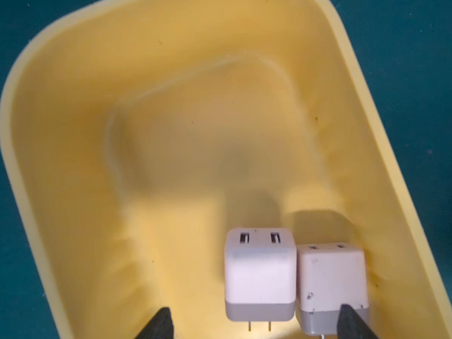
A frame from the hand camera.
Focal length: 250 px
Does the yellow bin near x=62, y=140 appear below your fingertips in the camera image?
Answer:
No.
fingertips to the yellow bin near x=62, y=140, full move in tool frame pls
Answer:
Go 10.4 cm to the left, 3.5 cm up and 6.4 cm forward.
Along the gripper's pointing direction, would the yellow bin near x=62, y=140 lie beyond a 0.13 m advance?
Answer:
No
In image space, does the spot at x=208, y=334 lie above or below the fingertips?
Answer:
In the image, the spot at x=208, y=334 is below the fingertips.
